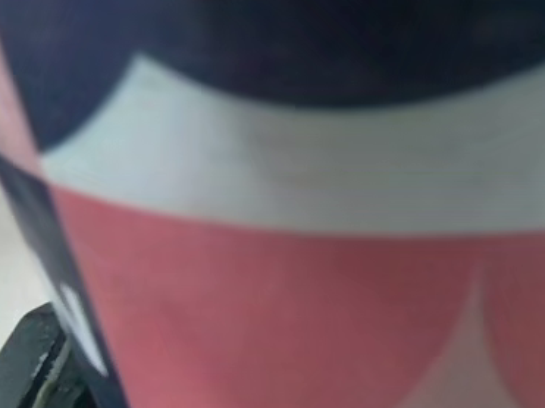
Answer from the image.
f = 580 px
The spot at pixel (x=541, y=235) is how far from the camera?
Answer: 4.1 centimeters
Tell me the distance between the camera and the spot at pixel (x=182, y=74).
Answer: 3.9 centimeters
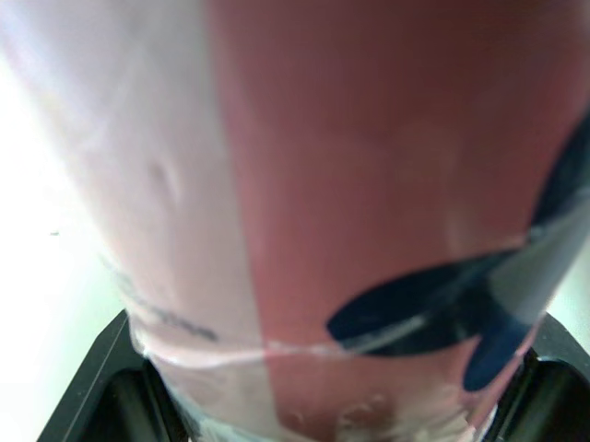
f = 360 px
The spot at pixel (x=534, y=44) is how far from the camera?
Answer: 7.1 centimeters
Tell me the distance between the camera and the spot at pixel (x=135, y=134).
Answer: 6.2 centimeters
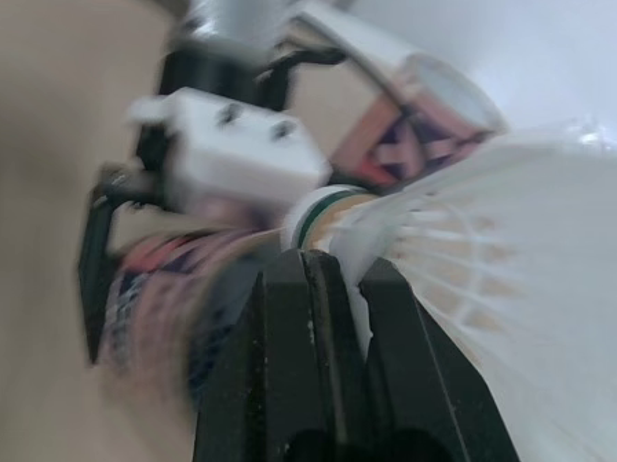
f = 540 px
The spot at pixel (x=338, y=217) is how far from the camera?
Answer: 10.6 centimeters
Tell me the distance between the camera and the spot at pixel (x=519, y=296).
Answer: 12.2 centimeters
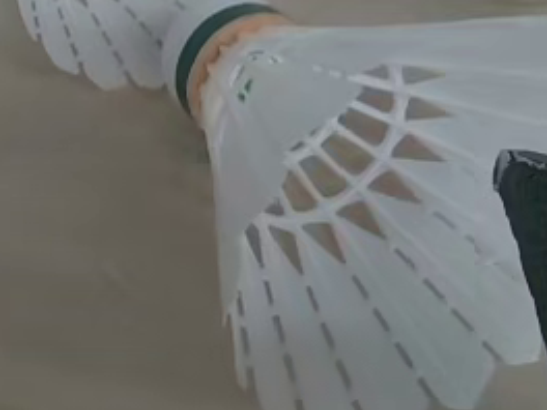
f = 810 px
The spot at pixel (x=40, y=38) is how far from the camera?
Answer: 16.5 centimeters
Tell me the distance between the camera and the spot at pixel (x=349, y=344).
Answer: 11.6 centimeters
